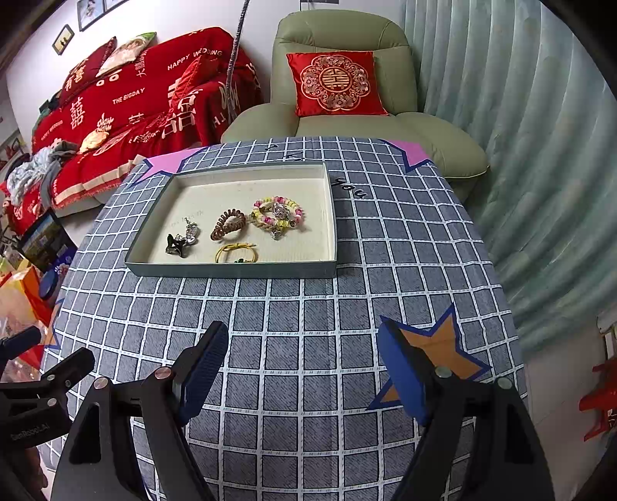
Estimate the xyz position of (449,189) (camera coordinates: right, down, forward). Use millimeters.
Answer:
(295, -150, 395)

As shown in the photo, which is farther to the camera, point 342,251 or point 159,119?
point 159,119

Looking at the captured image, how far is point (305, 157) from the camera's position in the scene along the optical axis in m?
0.454

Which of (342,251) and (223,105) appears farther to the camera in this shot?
(223,105)

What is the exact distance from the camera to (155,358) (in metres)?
0.229

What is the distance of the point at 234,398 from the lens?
209 millimetres

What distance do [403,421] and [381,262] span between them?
199mm

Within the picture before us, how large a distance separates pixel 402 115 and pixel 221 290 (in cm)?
113.3

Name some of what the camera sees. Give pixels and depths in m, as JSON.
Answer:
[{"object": "grey tray", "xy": [231, 271], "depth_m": 0.276}, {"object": "brown coil", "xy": [228, 224], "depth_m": 0.309}]

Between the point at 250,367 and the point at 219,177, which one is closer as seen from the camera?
the point at 250,367

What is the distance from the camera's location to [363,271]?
0.294 meters

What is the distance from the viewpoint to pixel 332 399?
0.208m

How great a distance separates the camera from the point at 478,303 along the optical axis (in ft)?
0.849

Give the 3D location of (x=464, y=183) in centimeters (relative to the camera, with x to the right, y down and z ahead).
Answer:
(60.5, -30.0, 69.7)

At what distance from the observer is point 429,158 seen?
0.464 meters

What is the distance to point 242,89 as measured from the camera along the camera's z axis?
3.421 ft

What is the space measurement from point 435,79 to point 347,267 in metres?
1.284

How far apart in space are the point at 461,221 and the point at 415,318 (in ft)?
0.713
